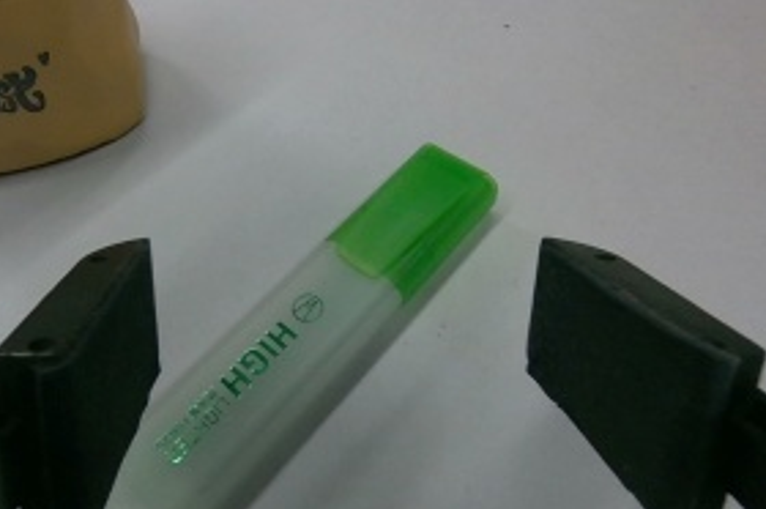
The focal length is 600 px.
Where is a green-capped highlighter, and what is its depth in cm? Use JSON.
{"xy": [225, 425], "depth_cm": 12.8}
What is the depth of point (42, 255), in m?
0.173
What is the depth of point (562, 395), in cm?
9.2
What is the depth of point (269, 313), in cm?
14.0
